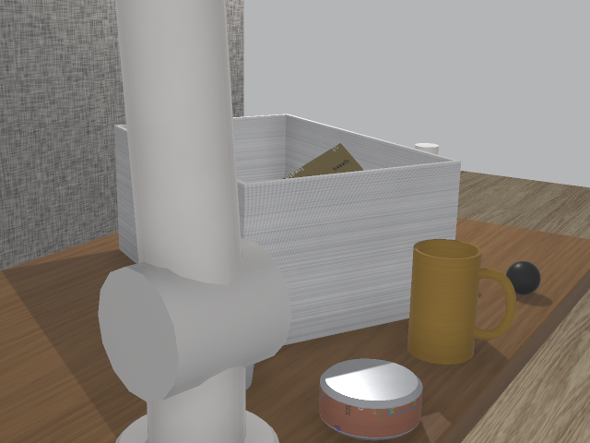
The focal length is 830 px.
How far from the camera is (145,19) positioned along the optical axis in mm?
494

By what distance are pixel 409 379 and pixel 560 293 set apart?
384 millimetres

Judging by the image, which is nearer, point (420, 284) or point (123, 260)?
point (420, 284)

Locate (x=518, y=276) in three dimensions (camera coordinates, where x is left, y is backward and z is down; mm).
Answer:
(-260, -966, 64)

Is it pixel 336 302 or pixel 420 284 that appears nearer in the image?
pixel 420 284

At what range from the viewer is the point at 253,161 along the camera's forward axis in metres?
1.193

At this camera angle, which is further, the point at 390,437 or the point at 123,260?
the point at 123,260

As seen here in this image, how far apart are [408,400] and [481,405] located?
0.400 ft

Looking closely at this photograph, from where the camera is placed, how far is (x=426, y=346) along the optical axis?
31.47 inches

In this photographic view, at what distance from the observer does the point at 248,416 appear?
0.622 m

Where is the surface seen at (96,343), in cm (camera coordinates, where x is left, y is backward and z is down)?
(19.9, -82.7, 12.2)

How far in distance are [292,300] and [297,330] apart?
3.4cm

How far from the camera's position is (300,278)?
32.41 inches

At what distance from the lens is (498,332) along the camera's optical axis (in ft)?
2.607

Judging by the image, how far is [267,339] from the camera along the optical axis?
0.558 meters

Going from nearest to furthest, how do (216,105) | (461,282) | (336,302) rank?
(216,105), (461,282), (336,302)

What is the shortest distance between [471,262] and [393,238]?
4.52 inches

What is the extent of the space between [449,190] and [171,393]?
0.468 metres

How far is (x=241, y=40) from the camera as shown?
1.469 m

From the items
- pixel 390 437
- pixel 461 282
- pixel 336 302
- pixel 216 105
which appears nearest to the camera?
pixel 216 105

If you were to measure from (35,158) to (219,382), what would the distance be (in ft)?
2.189

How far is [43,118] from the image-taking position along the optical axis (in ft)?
3.651

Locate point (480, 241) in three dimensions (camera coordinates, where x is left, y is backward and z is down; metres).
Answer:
(-0.267, -1.196, 0.029)
